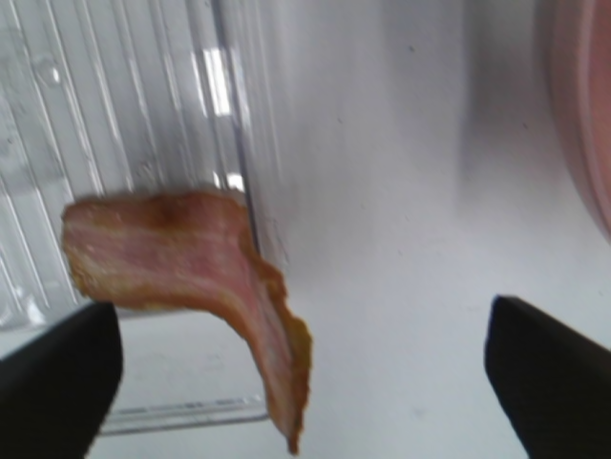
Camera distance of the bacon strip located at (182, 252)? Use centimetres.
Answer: 16.9 cm
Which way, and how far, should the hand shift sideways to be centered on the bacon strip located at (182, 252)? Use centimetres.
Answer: left 4.2 cm
